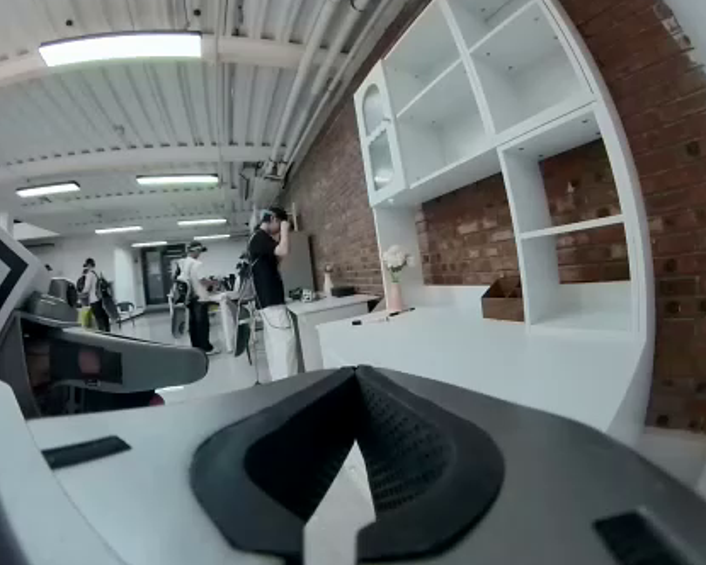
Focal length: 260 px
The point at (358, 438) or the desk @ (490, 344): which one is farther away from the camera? The desk @ (490, 344)
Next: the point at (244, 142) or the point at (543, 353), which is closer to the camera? The point at (543, 353)
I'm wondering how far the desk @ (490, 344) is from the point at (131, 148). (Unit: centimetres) 447 centimeters
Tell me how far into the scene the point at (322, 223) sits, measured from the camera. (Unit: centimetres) 281 centimeters
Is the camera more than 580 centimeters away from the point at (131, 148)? No
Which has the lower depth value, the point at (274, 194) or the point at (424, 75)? The point at (424, 75)
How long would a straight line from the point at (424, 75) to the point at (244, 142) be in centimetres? 311 centimeters
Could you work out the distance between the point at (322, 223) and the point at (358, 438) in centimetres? 282 centimeters
